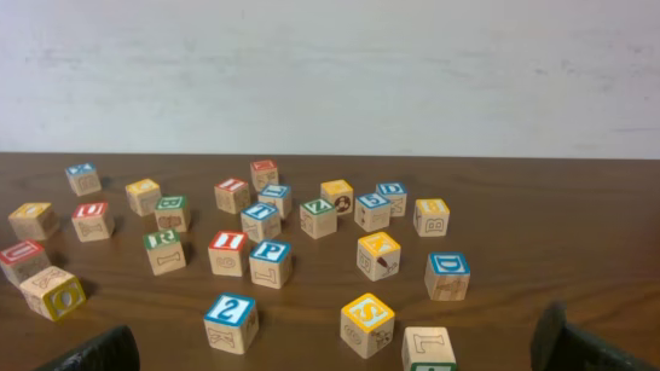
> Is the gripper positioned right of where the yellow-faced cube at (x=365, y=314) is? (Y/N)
N.
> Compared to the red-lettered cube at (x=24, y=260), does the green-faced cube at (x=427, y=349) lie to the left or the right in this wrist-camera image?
Right.
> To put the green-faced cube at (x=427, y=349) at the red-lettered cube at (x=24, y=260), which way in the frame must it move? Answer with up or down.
Up.
